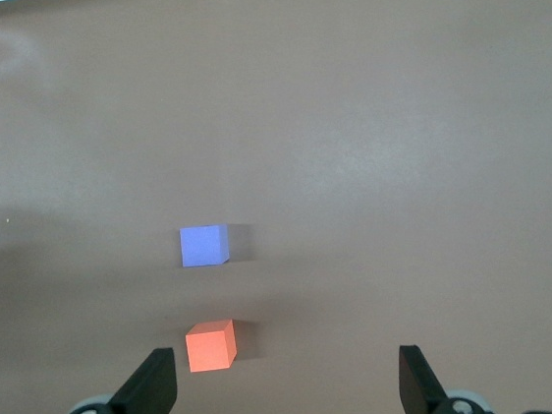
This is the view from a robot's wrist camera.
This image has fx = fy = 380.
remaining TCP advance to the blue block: 416 mm
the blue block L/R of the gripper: Left
